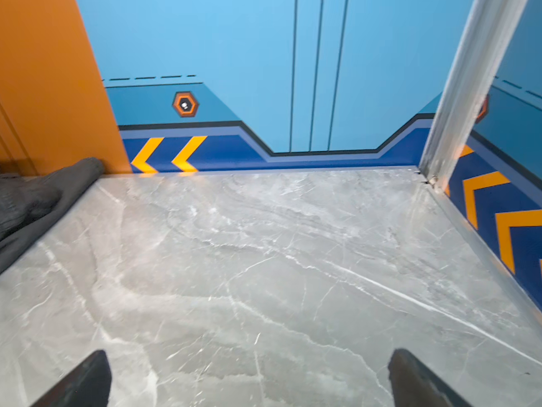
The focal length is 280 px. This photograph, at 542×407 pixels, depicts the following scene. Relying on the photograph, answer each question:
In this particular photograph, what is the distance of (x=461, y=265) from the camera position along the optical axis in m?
0.364

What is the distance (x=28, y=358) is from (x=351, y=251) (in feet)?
1.236

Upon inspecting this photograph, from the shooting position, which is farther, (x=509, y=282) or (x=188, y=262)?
(x=509, y=282)

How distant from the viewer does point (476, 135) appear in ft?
1.561

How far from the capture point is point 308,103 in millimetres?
497

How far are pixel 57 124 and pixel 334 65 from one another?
0.503m

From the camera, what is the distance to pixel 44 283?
1.091 feet

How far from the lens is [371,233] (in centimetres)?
40.4

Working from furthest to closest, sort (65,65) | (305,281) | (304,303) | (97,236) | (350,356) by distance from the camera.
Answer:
(65,65) > (97,236) > (305,281) > (304,303) > (350,356)

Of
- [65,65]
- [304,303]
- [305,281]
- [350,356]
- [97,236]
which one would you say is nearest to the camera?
[350,356]

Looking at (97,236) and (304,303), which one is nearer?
(304,303)

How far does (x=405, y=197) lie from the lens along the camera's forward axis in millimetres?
467

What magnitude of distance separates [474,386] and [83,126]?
643mm

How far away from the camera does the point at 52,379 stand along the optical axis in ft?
0.830

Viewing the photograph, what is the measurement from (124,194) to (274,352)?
357mm

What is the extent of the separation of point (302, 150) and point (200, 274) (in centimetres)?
30.7

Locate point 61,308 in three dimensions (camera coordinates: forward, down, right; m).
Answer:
(0.307, 0.114, -0.243)

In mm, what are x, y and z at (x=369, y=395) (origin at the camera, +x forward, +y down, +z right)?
(254, 157, 85)

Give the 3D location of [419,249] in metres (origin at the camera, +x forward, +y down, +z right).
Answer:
(0.382, 0.056, 0.191)

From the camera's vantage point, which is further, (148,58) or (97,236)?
(148,58)

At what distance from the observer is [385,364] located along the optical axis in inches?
10.79

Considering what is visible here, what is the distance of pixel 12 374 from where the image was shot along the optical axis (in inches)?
10.04

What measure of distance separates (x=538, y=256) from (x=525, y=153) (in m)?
0.124
